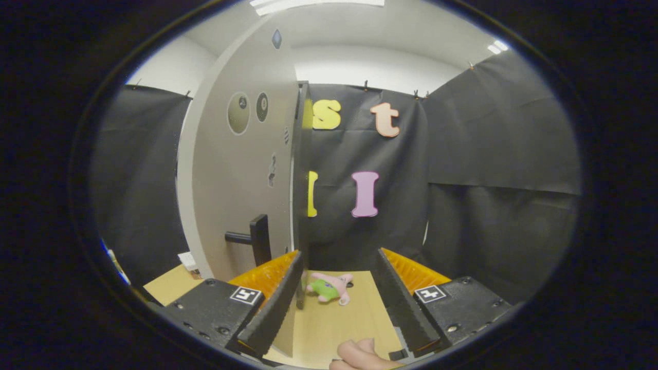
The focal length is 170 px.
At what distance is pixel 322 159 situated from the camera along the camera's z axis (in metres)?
1.00

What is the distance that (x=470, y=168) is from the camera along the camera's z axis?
574 millimetres

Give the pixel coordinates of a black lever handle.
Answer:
(252, 239)

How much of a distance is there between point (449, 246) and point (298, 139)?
947mm

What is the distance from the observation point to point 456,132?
640 mm

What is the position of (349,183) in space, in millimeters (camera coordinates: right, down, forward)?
(95, -25, 1019)

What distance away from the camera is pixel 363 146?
38.77 inches

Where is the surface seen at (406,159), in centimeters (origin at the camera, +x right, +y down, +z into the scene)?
(46.9, -20.6, 98.7)

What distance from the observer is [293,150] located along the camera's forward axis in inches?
17.83

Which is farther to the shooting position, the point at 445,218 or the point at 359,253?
the point at 359,253

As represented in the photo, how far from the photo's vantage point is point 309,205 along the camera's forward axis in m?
1.03

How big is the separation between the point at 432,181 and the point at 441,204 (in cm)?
18.1

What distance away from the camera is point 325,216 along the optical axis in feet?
3.40

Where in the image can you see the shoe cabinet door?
(241, 169)

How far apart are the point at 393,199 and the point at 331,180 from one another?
421mm

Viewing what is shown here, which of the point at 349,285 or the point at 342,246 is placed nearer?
the point at 349,285

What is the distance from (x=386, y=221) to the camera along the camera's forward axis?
102.3 cm

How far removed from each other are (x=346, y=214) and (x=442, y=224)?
1.978 ft

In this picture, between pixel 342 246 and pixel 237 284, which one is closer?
pixel 237 284
